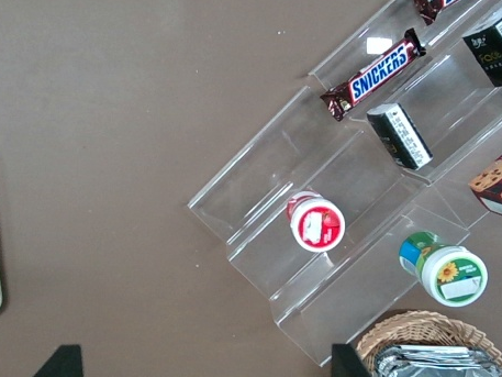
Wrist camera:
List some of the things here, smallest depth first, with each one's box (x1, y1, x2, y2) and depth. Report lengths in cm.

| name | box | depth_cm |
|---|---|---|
| green white jar | [400, 232, 488, 307] | 37.0 |
| red white jar | [287, 191, 346, 253] | 41.2 |
| chocolate bar | [321, 29, 426, 121] | 50.2 |

